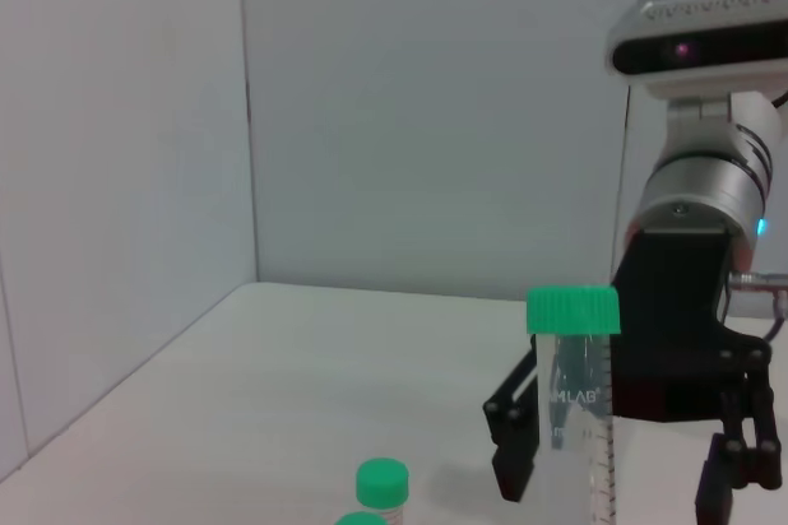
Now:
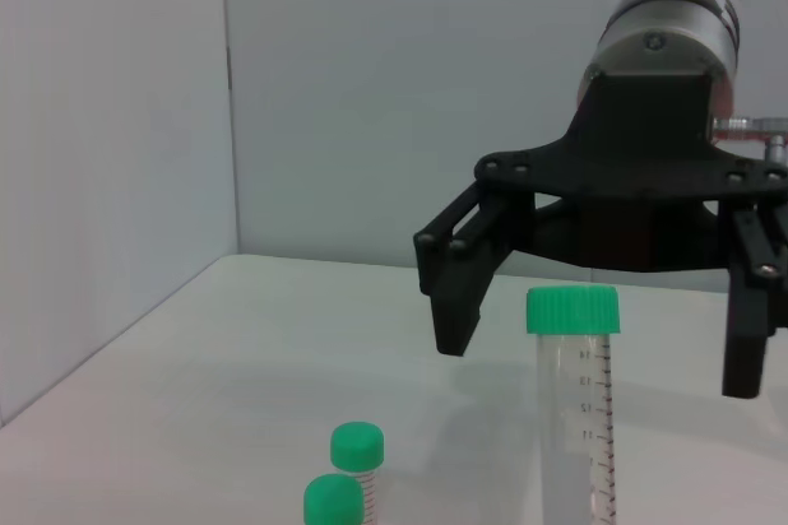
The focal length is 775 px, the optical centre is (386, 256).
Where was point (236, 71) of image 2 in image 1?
[254, 103]
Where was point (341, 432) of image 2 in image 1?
[366, 470]
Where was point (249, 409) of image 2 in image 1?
[270, 439]
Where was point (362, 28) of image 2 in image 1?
[377, 59]
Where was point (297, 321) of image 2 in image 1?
[316, 349]
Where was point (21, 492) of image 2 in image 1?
[48, 524]
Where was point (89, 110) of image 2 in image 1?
[113, 145]
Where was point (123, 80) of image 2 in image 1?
[145, 116]
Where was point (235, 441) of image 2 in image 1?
[257, 471]
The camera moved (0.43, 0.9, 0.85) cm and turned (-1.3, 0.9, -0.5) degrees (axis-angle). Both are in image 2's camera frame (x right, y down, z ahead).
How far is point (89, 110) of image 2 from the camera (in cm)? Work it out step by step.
Same point in image 1: (113, 145)
Lens distortion: small
Corrected for the turn = (113, 145) rotated by (1.3, -0.9, 0.5) degrees = (99, 124)
Shift in y = 124 - 110 = 14 px
Pixels from centre = 124 - 256 = -132 px
Depth = (focal length × move down - pixels from centre × move ahead) / shift = (775 × 0.9 - (-132) × 0.85) / 14 = (697.5 - (-112.2)) / 14 = 809.7 / 14 = 57.8 cm
